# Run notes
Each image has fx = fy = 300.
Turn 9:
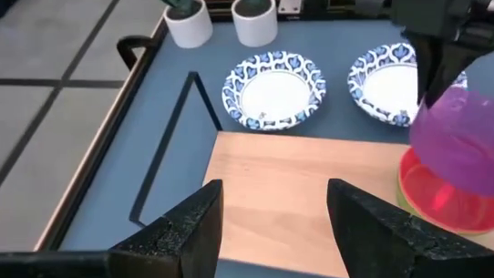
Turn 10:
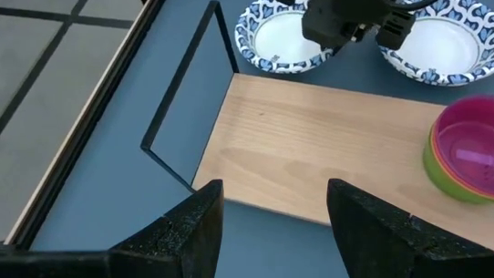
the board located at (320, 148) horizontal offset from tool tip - right by 0.088 m
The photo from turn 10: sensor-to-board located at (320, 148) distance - 0.410 m
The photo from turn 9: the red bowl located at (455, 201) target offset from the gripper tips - right by 0.234 m; down by 0.131 m; forward by 0.205 m
